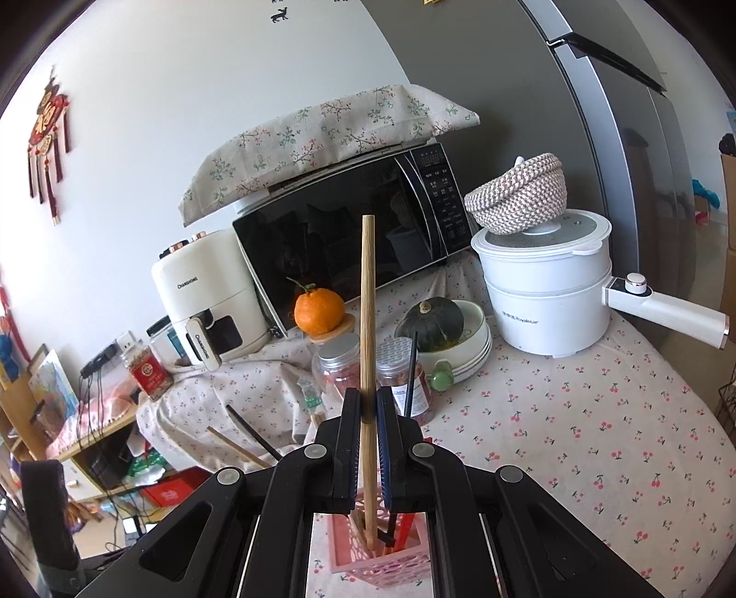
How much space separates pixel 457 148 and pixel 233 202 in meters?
0.652

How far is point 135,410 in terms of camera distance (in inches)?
23.06

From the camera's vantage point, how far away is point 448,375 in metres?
0.367

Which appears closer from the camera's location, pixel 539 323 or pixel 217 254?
pixel 539 323

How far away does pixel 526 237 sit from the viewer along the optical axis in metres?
0.368

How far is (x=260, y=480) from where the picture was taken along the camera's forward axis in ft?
0.231

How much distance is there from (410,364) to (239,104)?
3.004ft

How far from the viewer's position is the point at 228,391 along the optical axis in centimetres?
57.2

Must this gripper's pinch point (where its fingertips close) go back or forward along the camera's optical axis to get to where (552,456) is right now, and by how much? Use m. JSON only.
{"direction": "forward", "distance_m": 0.128}

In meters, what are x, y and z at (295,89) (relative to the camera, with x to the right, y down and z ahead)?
(-0.236, -0.741, 0.648)

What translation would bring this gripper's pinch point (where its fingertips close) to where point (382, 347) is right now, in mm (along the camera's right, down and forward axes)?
(16, -4, 252)

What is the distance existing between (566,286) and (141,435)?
3.692 ft

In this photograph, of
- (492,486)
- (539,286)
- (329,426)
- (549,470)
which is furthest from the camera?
(539,286)

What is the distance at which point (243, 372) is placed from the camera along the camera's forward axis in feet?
1.922

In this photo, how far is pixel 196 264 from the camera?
521 millimetres

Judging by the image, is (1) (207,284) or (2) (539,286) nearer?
(2) (539,286)

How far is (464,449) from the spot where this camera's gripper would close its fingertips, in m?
0.263

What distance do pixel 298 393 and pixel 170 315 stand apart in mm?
367

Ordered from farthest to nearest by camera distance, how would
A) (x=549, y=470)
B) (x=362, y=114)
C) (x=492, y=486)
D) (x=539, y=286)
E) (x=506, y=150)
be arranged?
(x=506, y=150) > (x=362, y=114) > (x=539, y=286) > (x=549, y=470) > (x=492, y=486)

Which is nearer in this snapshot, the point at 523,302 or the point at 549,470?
the point at 549,470

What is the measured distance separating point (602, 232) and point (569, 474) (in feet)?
1.041

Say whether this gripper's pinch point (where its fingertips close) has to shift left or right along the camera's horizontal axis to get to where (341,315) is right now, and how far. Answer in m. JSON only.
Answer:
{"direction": "left", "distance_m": 0.048}

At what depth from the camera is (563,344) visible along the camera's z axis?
0.357 m

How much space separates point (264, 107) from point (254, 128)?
40.8cm

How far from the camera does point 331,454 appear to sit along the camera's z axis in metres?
0.081

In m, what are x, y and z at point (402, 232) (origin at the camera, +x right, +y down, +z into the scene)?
(0.066, -0.187, 0.560)

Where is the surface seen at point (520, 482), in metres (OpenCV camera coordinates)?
(0.041, 0.043, 0.060)
